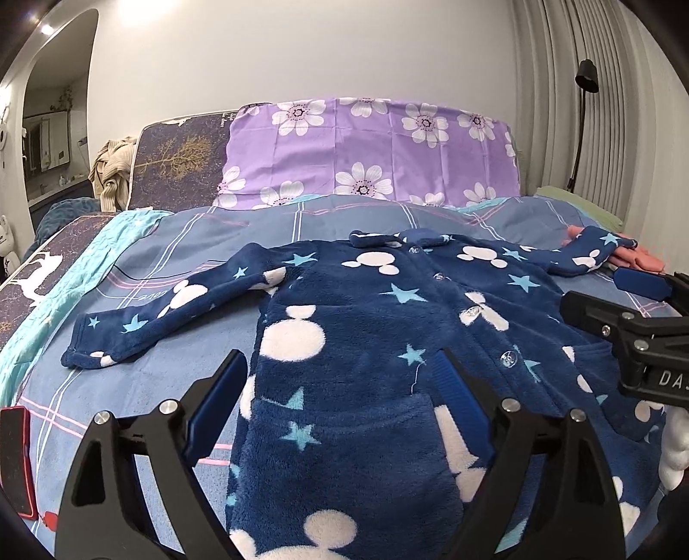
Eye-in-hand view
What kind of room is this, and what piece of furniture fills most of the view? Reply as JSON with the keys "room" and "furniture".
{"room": "bedroom", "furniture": "bed"}
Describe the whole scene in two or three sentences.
A dark blue fleecy top with white shapes and light blue stars is spread out on a bed with a blue bedcover. Behind it is a purple cloth with white flowers, with a pale wall and grey curtains beyond. Black gripper parts with blue pads show at the bottom and right of the view.
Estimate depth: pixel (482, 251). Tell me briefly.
About 44.1cm from the camera.
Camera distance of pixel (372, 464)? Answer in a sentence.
That's 14.6cm.
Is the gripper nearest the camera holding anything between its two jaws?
No, its jaws are open and nothing is gripped between them.
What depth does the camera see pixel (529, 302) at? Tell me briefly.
29.9cm.
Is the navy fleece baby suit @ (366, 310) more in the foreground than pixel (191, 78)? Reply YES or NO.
YES
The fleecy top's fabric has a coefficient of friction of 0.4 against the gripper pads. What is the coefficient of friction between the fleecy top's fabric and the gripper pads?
The coefficient of friction is 0.4.
